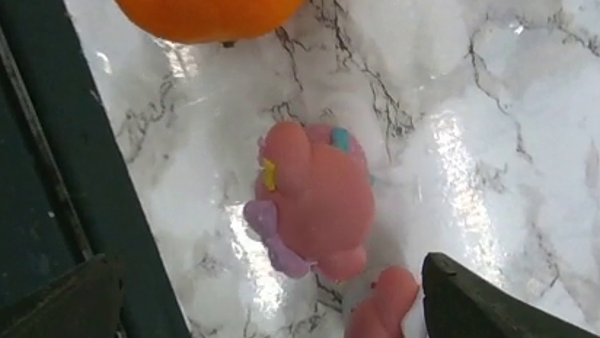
The pink toy seen at (312, 210) has a width of 4.1 cm.
